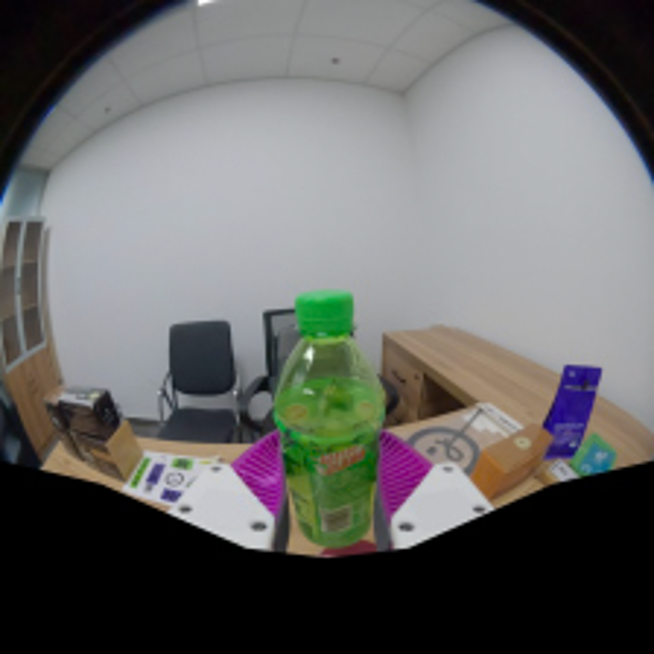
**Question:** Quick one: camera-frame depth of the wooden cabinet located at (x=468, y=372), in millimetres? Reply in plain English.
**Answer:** In this image, the depth of the wooden cabinet located at (x=468, y=372) is roughly 746 millimetres.

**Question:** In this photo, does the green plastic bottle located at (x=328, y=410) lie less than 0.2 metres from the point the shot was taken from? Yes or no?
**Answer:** yes

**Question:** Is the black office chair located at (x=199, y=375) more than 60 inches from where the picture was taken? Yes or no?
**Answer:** no

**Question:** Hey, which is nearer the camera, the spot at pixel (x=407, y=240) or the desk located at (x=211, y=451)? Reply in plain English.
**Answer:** Out of the spot at pixel (x=407, y=240) and the desk located at (x=211, y=451), closest to the camera is the desk located at (x=211, y=451).

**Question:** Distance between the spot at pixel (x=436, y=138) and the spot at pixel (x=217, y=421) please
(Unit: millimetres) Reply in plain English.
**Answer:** As the crow flies, the spot at pixel (x=436, y=138) to the spot at pixel (x=217, y=421) is 2092 millimetres.

